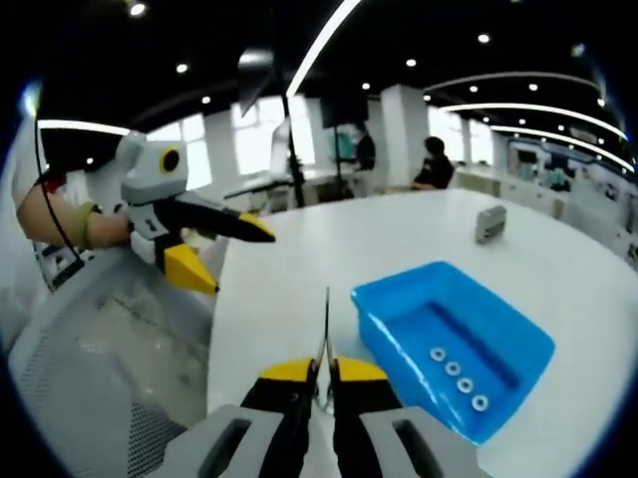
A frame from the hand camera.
<question>Please tell me the depth of point (332,176) as seen from the camera.</question>
<answer>187.7 centimeters</answer>
<question>Please tell me the depth of point (231,353) as seen from the camera.</question>
<answer>19.4 centimeters</answer>
<question>Please tell me the depth of point (403,257) as seen from the camera.</question>
<answer>34.1 centimeters</answer>
<question>Please tell me the depth of point (461,222) as seen from the camera.</question>
<answer>46.6 centimeters</answer>
<question>Please tell me the depth of point (338,218) as seen from the camera.</question>
<answer>57.9 centimeters</answer>
